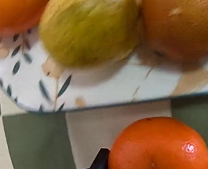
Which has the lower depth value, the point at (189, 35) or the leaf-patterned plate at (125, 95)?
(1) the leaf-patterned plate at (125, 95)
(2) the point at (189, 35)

(2)

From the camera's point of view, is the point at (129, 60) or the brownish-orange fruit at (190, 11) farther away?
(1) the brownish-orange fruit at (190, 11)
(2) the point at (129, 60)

(2)

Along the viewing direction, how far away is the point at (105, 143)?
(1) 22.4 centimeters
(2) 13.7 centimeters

(2)

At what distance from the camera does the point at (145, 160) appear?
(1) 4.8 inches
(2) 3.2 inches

(2)

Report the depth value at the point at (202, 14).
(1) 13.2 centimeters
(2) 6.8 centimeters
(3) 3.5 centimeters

(2)

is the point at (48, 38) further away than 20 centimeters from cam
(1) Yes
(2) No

(2)

